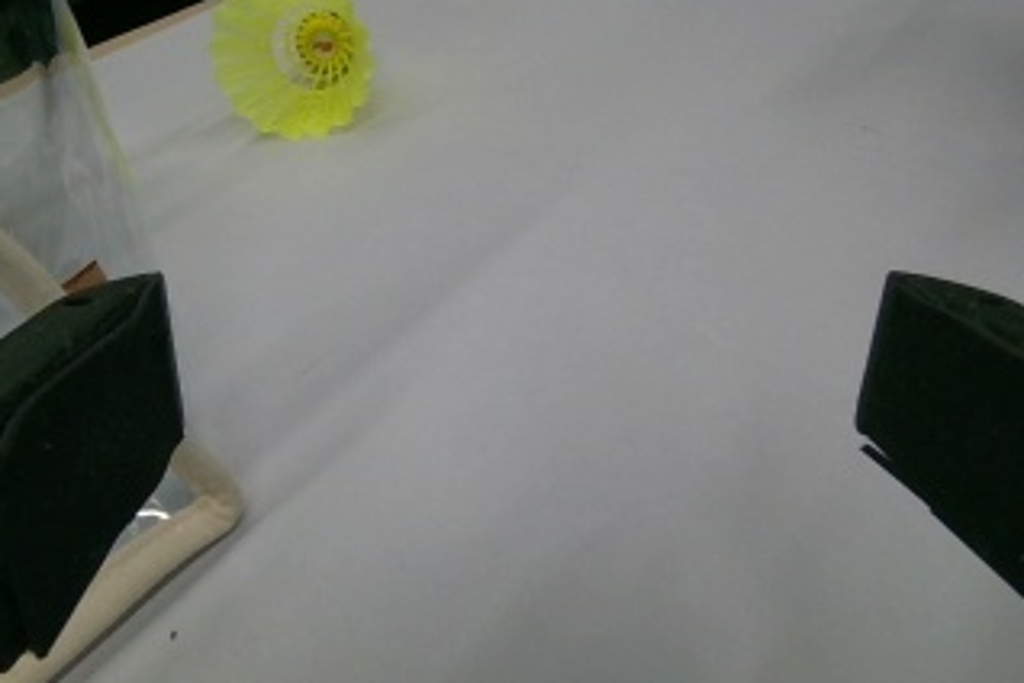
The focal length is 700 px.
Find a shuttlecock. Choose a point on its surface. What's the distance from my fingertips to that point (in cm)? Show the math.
Where the fingertips would meet: pixel (532, 308), depth ≈ 11.2 cm
Shuttlecock: pixel (291, 56), depth ≈ 28.8 cm
Forward = object depth − fingertip depth = 28.8 − 11.2 = 17.6 cm
Right of the fingertips ≈ -8.4 cm
Down from the fingertips ≈ -10.1 cm
Distance = √(forward² + right² + down²) = √(17.6² + (-8.4)² + (-10.1)²) = 22.0 cm
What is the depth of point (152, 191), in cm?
27.0
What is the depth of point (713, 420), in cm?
15.8
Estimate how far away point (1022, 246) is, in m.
0.189
